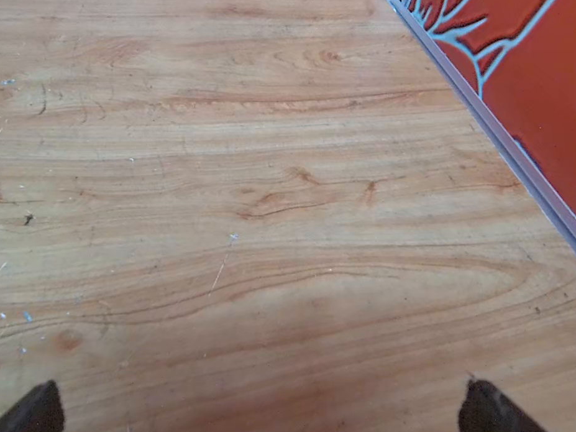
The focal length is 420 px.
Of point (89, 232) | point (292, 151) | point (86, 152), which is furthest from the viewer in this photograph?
point (292, 151)

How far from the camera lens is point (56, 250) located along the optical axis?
18.9cm

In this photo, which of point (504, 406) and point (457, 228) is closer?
point (504, 406)

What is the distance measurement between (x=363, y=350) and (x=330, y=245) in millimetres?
50

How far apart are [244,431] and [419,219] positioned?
0.139m

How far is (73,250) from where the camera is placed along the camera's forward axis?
0.628ft

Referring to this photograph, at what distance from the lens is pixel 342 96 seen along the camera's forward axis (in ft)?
0.961

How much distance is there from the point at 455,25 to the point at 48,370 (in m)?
0.442

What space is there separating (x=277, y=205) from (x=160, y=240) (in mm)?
64

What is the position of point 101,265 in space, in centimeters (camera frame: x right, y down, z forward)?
(-8.6, 2.0, 19.0)

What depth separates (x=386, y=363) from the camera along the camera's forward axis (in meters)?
0.191

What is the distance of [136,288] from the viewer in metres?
0.188

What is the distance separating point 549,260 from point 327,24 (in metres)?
0.232

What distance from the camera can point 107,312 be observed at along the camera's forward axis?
0.588 ft

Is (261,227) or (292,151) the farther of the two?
(292,151)

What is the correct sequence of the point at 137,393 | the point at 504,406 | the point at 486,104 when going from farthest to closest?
the point at 486,104, the point at 137,393, the point at 504,406

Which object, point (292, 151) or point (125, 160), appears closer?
point (125, 160)

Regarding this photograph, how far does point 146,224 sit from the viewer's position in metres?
0.206

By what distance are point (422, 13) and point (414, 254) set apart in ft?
1.144

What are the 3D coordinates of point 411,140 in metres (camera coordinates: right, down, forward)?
(0.081, -0.048, 0.279)

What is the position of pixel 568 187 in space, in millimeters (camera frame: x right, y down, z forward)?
(214, -23, 334)

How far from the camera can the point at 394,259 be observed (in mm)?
222

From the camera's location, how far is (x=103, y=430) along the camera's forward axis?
0.156 metres
